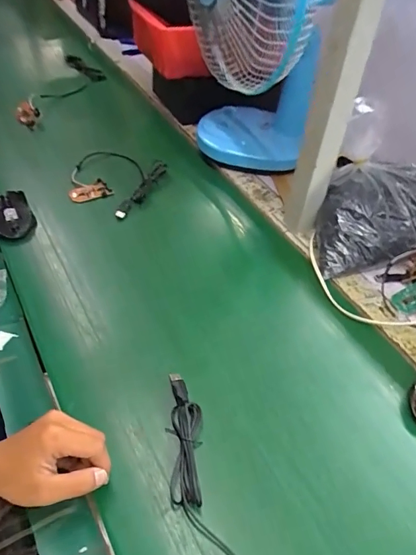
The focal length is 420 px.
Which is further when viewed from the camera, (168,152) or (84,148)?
(84,148)

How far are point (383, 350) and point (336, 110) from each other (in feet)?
1.116

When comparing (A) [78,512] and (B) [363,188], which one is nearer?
(A) [78,512]

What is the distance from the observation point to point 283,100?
819mm

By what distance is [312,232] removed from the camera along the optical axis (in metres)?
0.670

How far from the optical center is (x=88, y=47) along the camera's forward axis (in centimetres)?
124.8

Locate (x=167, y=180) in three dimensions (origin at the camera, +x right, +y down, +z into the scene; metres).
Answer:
(-0.072, -0.168, 0.780)

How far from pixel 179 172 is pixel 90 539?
24.52 inches

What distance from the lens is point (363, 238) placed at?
61.0 centimetres

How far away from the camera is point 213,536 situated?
1.201ft

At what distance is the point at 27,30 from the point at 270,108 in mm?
821

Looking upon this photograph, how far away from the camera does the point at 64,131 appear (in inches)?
37.05

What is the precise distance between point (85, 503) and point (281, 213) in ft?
1.720

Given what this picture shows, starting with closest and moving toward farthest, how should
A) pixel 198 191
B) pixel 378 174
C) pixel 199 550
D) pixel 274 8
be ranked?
pixel 199 550, pixel 274 8, pixel 378 174, pixel 198 191

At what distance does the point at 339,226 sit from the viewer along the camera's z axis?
24.60 inches

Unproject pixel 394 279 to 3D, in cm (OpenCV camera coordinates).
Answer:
(27.7, 0.7, 62.4)

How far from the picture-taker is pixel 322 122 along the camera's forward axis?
566 millimetres

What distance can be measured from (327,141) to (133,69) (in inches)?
28.38

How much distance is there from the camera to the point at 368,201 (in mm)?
619

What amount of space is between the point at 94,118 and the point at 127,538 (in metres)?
0.839

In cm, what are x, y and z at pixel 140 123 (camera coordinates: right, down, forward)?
(-14.1, -31.4, 92.2)

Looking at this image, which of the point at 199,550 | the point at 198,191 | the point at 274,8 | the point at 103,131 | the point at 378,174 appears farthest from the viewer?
the point at 103,131

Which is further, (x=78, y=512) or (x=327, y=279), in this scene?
(x=327, y=279)
